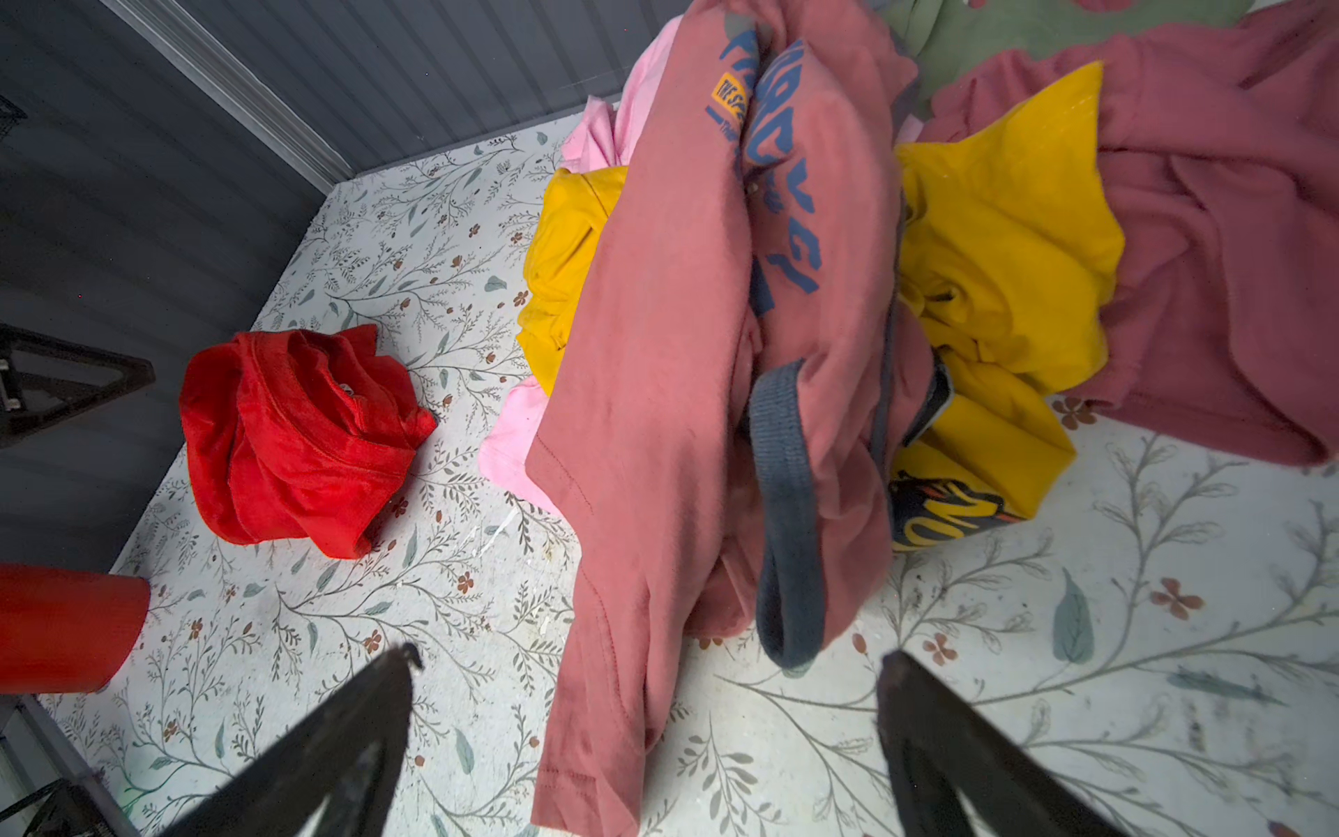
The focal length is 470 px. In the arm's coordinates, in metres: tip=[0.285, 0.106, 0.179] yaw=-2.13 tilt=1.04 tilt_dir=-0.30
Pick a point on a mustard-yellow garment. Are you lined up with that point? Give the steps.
Mustard-yellow garment: at (579, 196)
Where the gripper would land, going straight down: (780, 685)
Gap right in the picture: about -0.079 m
Gap up in the picture: about 0.271 m
Picture right, in the arm's axes = (cos(yaw), sin(yaw)) = (cos(-2.13), sin(-2.13)) = (-0.531, -0.848)
Picture up, in the arm's axes = (-sin(yaw), cos(yaw)) = (0.848, -0.531)
Move = gap right * picture right + gap up * picture up = -0.079 * (-0.531, -0.848) + 0.271 * (0.848, -0.531) = (0.272, -0.077) m
New position = tip + move = (0.285, 0.106) + (0.272, -0.077) = (0.557, 0.029) m
Length of the move = sqrt(0.272^2 + (-0.077)^2) = 0.283 m
Lined up (within 0.02 m)? 0.283 >= 0.02, so no
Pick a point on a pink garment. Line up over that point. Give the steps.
Pink garment: at (504, 448)
Where the gripper would land, going straight down: (780, 685)
Gap right in the picture: about -0.184 m
Gap up in the picture: about 0.150 m
Picture right, in the arm's axes = (cos(yaw), sin(yaw)) = (cos(-2.13), sin(-2.13)) = (-0.531, -0.848)
Picture up, in the arm's axes = (-sin(yaw), cos(yaw)) = (0.848, -0.531)
Move = gap right * picture right + gap up * picture up = -0.184 * (-0.531, -0.848) + 0.150 * (0.848, -0.531) = (0.225, 0.076) m
New position = tip + move = (0.285, 0.106) + (0.225, 0.076) = (0.510, 0.182) m
Length of the move = sqrt(0.225^2 + 0.076^2) = 0.237 m
Lined up before moving (within 0.02 m)? 0.237 >= 0.02, so no
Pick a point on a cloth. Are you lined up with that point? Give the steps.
Cloth: at (644, 460)
Where the gripper would land, going straight down: (780, 685)
Gap right in the picture: about -0.033 m
Gap up in the picture: about 0.082 m
Picture right, in the arm's axes = (cos(yaw), sin(yaw)) = (cos(-2.13), sin(-2.13)) = (-0.531, -0.848)
Picture up, in the arm's axes = (-sin(yaw), cos(yaw)) = (0.848, -0.531)
Move = gap right * picture right + gap up * picture up = -0.033 * (-0.531, -0.848) + 0.082 * (0.848, -0.531) = (0.087, -0.016) m
New position = tip + move = (0.285, 0.106) + (0.087, -0.016) = (0.372, 0.090) m
Length of the move = sqrt(0.087^2 + (-0.016)^2) = 0.088 m
Lined up (within 0.02 m)? 0.088 >= 0.02, so no
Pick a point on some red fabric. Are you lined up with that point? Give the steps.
Red fabric: at (300, 448)
Where the gripper would land, going straight down: (780, 685)
Gap right in the picture: about -0.325 m
Gap up in the picture: about 0.152 m
Picture right, in the arm's axes = (cos(yaw), sin(yaw)) = (cos(-2.13), sin(-2.13)) = (-0.531, -0.848)
Picture up, in the arm's axes = (-sin(yaw), cos(yaw)) = (0.848, -0.531)
Move = gap right * picture right + gap up * picture up = -0.325 * (-0.531, -0.848) + 0.152 * (0.848, -0.531) = (0.301, 0.195) m
New position = tip + move = (0.285, 0.106) + (0.301, 0.195) = (0.586, 0.301) m
Length of the move = sqrt(0.301^2 + 0.195^2) = 0.359 m
Lined up (within 0.02 m)? 0.359 >= 0.02, so no
